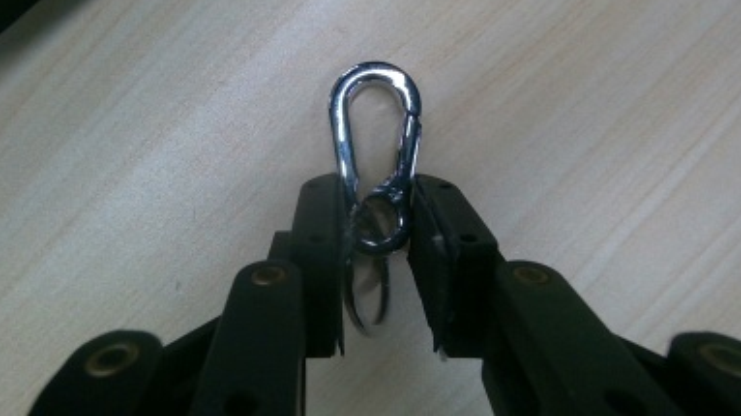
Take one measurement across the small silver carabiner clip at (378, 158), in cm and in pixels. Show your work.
Real span ≈ 1.9 cm
Edges: (337, 158), (414, 158)
Apparent span = 414 - 337 = 77 px
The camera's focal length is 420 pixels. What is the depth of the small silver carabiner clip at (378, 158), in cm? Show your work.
Distance = focal length * real span / apparent span = 420 * 1.9 / 77 = 10.4 cm
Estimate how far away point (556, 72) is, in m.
0.116
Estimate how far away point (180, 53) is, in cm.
10.7
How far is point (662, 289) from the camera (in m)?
0.123
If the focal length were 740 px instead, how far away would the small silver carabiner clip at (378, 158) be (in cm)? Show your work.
Distance = focal length * real span / apparent span = 740 * 1.9 / 77 = 18.3 cm
